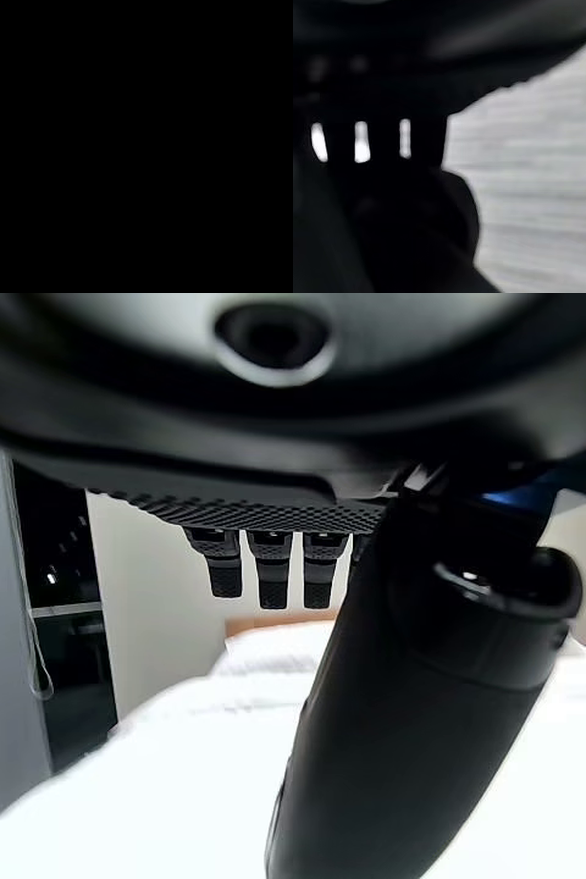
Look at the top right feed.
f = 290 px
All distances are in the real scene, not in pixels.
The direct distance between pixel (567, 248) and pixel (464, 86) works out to 75.3 centimetres.
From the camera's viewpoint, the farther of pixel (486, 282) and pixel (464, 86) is pixel (486, 282).
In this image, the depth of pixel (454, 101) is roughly 7.9 centimetres.
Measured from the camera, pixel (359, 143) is 13.6 centimetres away.
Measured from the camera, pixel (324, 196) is 8.7 centimetres away.
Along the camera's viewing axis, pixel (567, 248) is 72.3 centimetres out.
